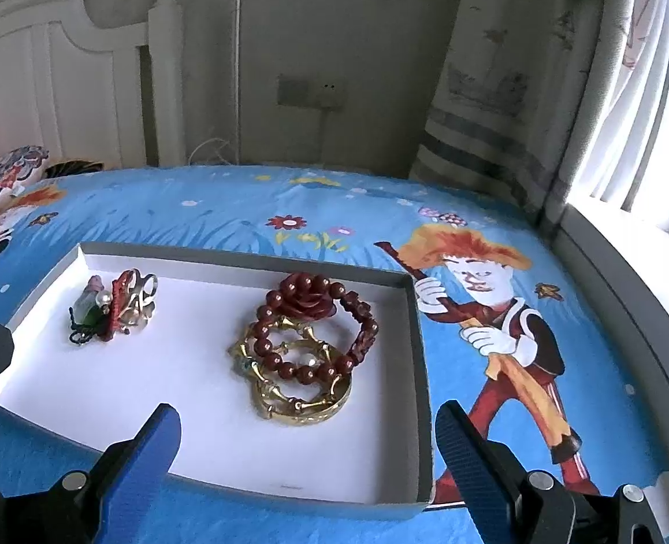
In the actual world, the surface at (142,128) is how far from the surface at (411,351)?
a) 481 mm
b) 688 mm
c) 1409 mm
d) 985 mm
d
Given the surface at (102,398) and the surface at (48,528), return the one farther from the camera.
a) the surface at (48,528)
b) the surface at (102,398)
b
How far would I have to move to get from the surface at (48,528) to the surface at (447,113) in a straight line?
a) 1380 mm
b) 753 mm
b
Tell me the distance between the camera and the surface at (447,113).
a) 633 mm
b) 363 mm
a
What distance separates the surface at (482,78) from the camera?
a) 353 mm
b) 551 mm
b
